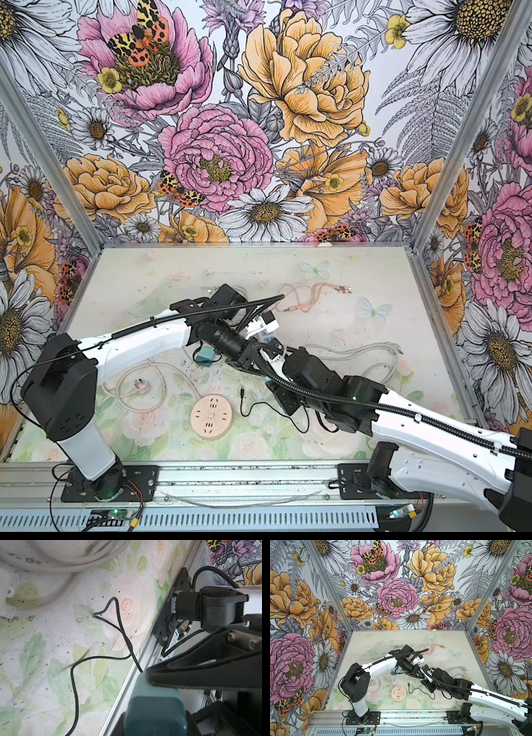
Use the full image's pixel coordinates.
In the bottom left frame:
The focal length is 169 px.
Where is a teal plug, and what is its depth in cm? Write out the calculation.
Position in the image: (155, 716)
Edge pixels: (123, 726), (187, 726)
Size in pixels = 187 - 123 = 64 px
Real size ~ 2.6 cm
Distance = focal length * real size / size in pixels = 169 * 2.6 / 64 = 6.9 cm
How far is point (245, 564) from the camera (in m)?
0.603
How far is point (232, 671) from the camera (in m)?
0.085
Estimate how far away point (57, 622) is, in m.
0.190
